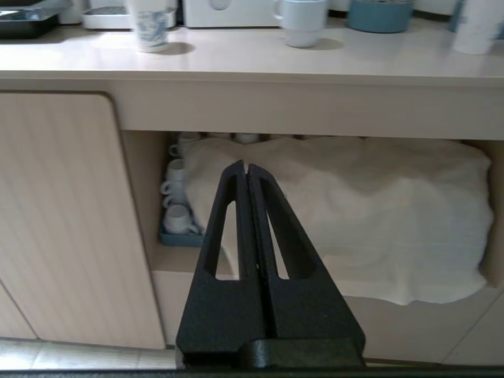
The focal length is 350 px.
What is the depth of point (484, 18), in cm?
53.9
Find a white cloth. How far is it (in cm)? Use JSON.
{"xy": [385, 194], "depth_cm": 77.5}
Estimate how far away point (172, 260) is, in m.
0.88
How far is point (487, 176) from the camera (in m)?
0.83
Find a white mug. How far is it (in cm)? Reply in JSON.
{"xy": [178, 223], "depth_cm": 88.9}
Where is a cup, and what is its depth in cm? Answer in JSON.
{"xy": [299, 8], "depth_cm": 56.9}
